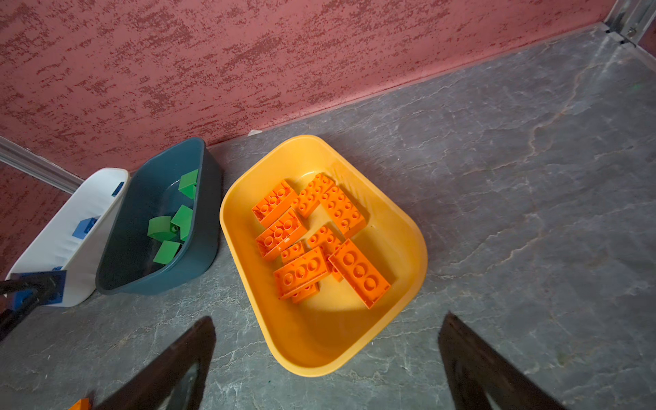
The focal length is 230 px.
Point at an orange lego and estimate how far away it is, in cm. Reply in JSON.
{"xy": [363, 276], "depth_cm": 24.3}
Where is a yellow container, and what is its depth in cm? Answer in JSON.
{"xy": [317, 332], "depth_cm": 24.8}
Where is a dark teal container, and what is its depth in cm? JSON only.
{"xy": [128, 272], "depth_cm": 35.5}
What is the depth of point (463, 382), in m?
0.080
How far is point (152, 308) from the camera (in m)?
0.344
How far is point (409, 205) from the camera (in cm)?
28.7
